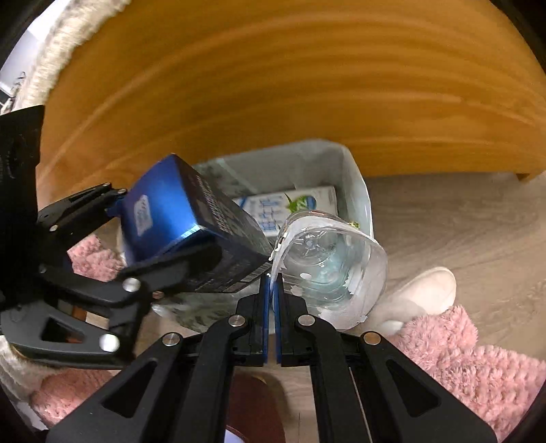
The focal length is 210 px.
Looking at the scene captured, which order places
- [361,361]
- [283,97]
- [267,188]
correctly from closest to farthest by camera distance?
[361,361], [283,97], [267,188]

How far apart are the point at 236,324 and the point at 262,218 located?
25.6cm

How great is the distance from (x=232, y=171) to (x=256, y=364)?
0.250m

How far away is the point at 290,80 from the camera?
6.00 inches

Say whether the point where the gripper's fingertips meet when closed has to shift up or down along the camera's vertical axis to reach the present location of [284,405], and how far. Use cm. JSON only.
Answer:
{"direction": "down", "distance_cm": 33.5}

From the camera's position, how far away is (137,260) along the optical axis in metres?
0.103

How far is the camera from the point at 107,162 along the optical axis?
23.7cm

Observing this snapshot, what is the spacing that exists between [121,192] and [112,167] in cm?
18.9

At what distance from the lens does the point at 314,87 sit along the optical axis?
0.159 metres

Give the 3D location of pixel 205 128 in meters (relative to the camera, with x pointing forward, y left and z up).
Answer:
(0.207, 0.073, 0.108)

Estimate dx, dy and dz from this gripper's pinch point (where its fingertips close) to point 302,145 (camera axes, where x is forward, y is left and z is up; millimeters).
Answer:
(100, -34, 129)

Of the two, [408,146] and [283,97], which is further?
[408,146]

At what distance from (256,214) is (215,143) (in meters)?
0.136

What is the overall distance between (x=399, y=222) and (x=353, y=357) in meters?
0.340

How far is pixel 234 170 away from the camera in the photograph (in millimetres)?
276

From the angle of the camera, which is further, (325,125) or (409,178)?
(409,178)

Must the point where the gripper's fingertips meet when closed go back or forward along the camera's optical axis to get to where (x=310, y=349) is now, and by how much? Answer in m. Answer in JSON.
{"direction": "back", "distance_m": 0.061}

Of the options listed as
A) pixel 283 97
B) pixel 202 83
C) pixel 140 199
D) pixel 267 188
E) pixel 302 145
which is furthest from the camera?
pixel 267 188

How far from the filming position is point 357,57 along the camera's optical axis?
119 mm

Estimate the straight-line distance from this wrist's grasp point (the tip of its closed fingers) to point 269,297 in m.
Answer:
0.029

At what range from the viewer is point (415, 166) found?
0.277 m

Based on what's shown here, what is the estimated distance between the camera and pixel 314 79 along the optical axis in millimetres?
149

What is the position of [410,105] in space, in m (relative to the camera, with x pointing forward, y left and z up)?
(0.161, -0.147, 0.128)

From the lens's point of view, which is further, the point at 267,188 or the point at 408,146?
the point at 267,188

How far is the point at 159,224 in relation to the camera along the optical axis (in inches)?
4.11

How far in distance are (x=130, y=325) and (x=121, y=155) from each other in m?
0.263

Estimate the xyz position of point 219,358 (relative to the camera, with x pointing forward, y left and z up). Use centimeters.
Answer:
(5.9, 1.8, -4.5)
